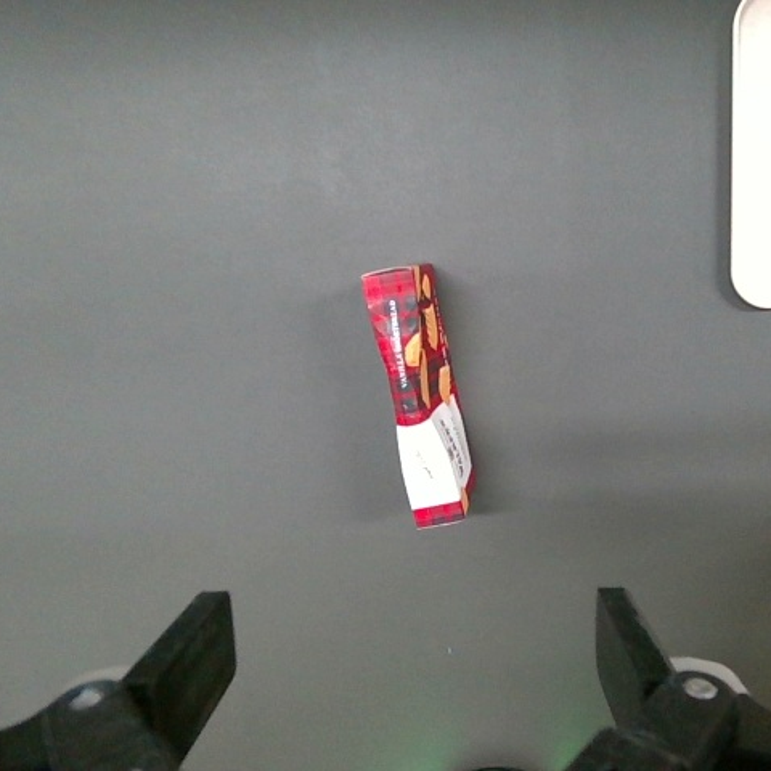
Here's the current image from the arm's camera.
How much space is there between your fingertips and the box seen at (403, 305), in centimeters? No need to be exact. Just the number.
34
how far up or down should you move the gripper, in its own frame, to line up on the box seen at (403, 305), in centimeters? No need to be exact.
7 up
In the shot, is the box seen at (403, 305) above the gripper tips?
yes
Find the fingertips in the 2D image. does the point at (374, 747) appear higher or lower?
lower
